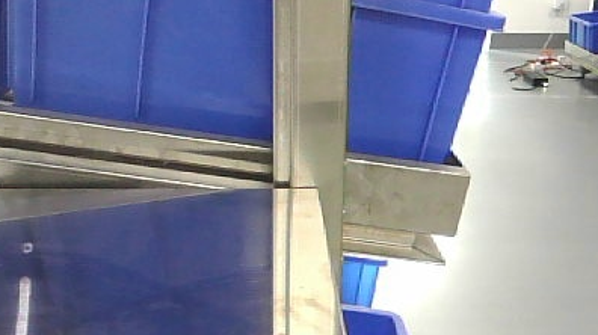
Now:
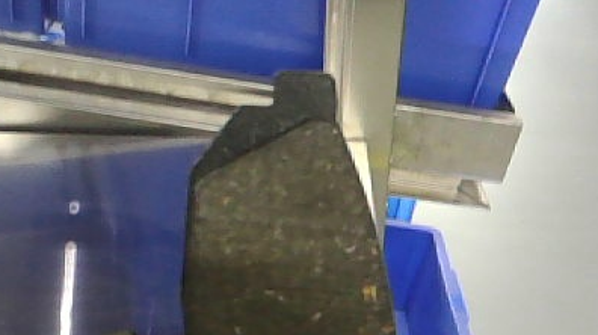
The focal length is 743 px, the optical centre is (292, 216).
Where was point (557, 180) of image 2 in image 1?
[513, 280]
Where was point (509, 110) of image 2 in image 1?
[457, 165]
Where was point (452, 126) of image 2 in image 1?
[402, 179]
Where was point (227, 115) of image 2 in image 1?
[177, 170]
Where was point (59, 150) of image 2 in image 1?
[4, 204]
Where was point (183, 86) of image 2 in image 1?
[133, 145]
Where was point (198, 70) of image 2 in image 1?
[148, 128]
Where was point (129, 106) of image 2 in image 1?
[77, 162]
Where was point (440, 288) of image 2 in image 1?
out of view
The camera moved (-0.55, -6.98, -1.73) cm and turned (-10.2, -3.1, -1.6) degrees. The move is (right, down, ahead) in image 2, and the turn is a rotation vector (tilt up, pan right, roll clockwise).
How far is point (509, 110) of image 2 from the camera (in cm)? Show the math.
Match in image 1: (457, 165)
Lens distortion: small
With the camera's turn undone = (457, 165) rotated by (10.2, 3.1, 1.6) degrees = (509, 33)
Shift in y = 33 - 110 = -77 px
Pixels from centre = 33 - 216 = -183 px
Depth = (focal length × move down - pixels from centre × move ahead) / shift = (743 × (-6.98) - (-183) × (-1.73)) / (-77) = (-5186.14 - 316.59) / (-77) = -5502.73 / (-77) = 71.5 cm
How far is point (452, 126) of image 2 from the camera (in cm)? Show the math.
Match in image 1: (402, 179)
Lens distortion: small
With the camera's turn undone = (402, 179) rotated by (10.2, 3.1, 1.6) degrees = (450, 47)
Shift in y = 47 - 126 = -79 px
Pixels from centre = 47 - 216 = -169 px
Depth = (focal length × move down - pixels from centre × move ahead) / shift = (743 × (-6.98) - (-169) × (-1.73)) / (-79) = (-5186.14 - 292.37) / (-79) = -5478.51 / (-79) = 69.3 cm
